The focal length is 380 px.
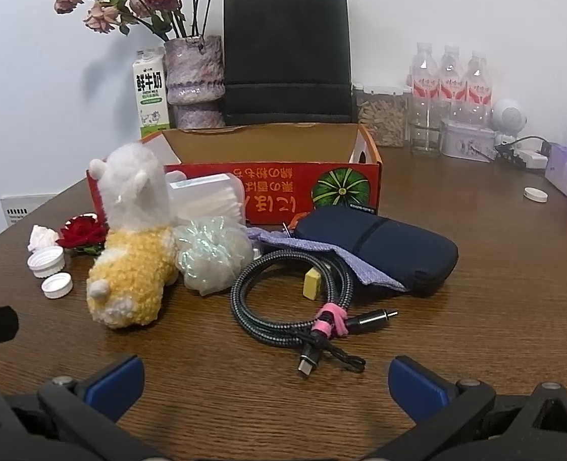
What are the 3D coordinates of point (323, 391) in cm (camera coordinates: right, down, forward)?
(2.4, 9.3, 20.3)

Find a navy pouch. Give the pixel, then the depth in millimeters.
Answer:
[378, 243], 296 millimeters

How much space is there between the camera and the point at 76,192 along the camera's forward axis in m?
0.566

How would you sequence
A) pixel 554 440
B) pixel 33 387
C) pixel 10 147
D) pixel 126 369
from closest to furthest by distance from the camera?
pixel 554 440
pixel 126 369
pixel 33 387
pixel 10 147

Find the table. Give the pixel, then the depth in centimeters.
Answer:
(520, 319), 25.0 centimeters

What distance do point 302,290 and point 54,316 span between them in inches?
8.29

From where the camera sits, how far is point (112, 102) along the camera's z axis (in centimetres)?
91.1

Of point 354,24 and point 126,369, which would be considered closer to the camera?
point 126,369

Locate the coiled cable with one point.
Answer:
(293,294)

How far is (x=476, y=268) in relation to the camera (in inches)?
12.51

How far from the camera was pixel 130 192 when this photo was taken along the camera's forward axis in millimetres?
249

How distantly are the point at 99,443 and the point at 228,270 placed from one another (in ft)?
0.714

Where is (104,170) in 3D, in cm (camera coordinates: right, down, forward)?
(-12.8, -4.6, 24.8)

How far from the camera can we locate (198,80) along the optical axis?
732 millimetres

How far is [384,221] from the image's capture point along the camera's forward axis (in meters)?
0.320

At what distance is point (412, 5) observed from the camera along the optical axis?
681mm

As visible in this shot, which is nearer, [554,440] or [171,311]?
[554,440]

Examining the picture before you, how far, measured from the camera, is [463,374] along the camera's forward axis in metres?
0.207

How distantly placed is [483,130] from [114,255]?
0.695m

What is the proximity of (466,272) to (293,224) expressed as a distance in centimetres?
17.0

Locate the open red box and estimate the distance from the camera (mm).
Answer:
(298,195), 376 mm
